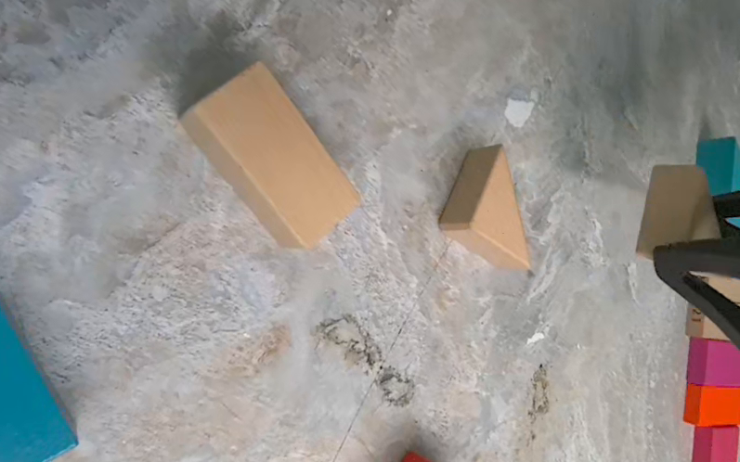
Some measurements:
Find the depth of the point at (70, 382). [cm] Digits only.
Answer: 24
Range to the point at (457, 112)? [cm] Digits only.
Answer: 30
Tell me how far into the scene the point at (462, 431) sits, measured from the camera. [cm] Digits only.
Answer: 30
